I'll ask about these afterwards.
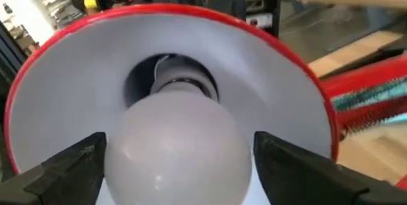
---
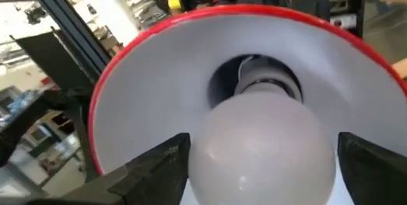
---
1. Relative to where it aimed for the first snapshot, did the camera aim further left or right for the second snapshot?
left
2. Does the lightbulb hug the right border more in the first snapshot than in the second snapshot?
no
